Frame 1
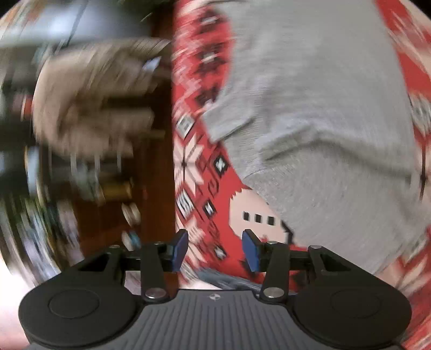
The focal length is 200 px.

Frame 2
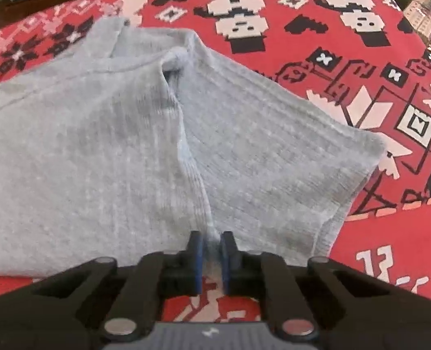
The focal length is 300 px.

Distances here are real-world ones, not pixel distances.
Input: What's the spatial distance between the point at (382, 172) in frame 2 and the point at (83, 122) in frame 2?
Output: 9.1 inches
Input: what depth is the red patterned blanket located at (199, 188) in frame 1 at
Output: 12.1 inches
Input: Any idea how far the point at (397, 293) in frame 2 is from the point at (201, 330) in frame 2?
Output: 2.0 inches
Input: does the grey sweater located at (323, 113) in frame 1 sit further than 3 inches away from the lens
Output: Yes
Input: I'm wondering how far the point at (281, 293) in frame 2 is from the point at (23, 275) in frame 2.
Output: 7.9 inches
